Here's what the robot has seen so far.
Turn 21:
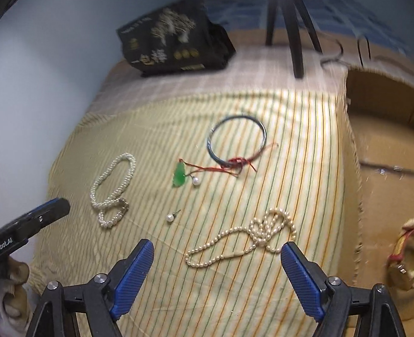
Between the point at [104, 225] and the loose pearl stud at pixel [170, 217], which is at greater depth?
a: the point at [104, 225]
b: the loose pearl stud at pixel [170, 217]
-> a
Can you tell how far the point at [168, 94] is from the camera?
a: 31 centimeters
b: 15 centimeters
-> a
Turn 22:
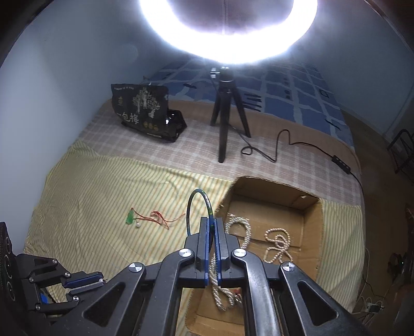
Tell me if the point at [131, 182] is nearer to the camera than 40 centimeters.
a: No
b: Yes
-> b
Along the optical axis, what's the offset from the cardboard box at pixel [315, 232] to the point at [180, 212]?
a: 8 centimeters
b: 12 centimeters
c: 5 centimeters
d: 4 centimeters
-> a
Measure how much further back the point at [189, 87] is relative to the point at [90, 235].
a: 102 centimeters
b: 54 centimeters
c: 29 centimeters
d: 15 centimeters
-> c
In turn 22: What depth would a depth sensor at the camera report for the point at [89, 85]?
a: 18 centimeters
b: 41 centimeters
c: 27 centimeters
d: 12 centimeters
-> b
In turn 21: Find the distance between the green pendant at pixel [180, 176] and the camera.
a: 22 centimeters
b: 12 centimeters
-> a
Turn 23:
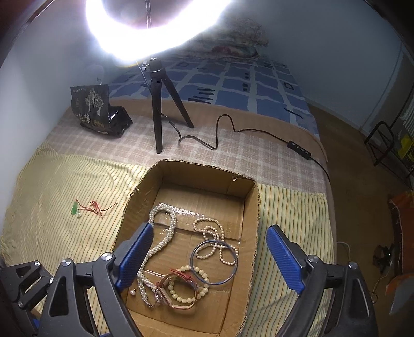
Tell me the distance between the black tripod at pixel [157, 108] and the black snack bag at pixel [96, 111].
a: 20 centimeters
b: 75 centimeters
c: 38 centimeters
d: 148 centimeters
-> a
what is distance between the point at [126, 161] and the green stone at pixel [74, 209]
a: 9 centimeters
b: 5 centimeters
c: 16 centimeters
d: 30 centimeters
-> c
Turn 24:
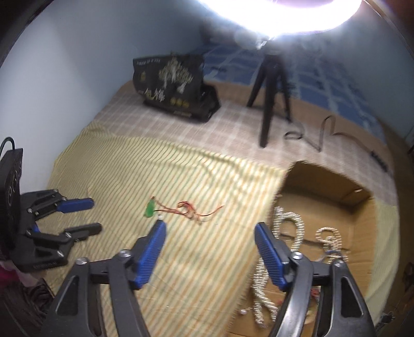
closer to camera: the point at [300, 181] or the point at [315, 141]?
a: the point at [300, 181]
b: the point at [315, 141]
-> a
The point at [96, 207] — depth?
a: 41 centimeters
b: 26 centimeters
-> b
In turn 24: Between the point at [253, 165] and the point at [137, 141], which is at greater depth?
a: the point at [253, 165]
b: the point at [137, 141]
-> b
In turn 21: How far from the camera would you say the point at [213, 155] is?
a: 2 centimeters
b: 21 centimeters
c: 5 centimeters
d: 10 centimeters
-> b
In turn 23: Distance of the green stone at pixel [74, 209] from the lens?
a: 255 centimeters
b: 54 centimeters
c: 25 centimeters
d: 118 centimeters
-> c
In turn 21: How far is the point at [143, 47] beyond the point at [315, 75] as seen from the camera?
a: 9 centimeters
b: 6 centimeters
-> a
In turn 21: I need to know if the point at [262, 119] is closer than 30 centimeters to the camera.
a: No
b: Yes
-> b
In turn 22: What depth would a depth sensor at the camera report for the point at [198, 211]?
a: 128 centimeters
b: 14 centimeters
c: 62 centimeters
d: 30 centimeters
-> d
